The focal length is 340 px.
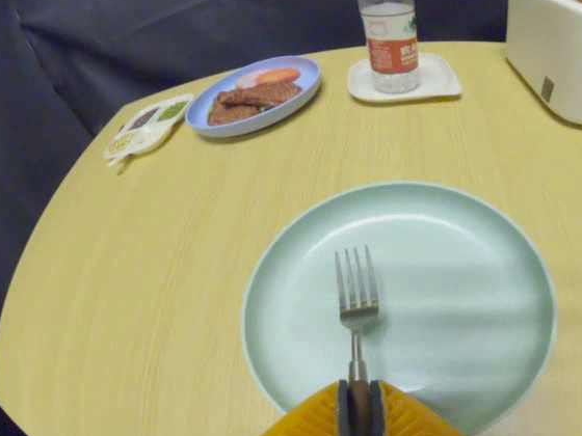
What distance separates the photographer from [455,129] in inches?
12.59

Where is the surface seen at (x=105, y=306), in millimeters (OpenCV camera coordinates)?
(-222, 108, 331)

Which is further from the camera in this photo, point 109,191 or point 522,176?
point 109,191

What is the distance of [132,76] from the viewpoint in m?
0.752

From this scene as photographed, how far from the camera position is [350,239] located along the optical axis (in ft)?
0.865

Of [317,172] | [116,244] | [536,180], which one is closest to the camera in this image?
[536,180]

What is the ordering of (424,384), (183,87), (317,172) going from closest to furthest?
(424,384), (317,172), (183,87)

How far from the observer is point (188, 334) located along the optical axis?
0.269 meters

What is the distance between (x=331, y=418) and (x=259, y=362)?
120 mm

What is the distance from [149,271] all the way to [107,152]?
0.356 metres

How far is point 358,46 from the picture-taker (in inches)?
24.17

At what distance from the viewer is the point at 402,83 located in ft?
1.209

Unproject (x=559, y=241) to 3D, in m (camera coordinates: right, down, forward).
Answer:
(0.208, 0.018, 0.201)

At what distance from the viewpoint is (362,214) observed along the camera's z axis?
0.879 ft

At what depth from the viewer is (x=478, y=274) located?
207 millimetres

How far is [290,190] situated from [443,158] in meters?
0.156

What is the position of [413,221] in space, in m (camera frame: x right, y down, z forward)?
(0.096, 0.003, 0.253)

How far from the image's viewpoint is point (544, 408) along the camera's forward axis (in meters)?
0.131

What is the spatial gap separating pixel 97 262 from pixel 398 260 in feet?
1.224

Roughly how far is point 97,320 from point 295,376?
0.260 metres

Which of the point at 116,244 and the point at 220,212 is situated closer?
the point at 220,212

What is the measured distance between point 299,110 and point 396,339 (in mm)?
352

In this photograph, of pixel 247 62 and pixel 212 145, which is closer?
pixel 212 145
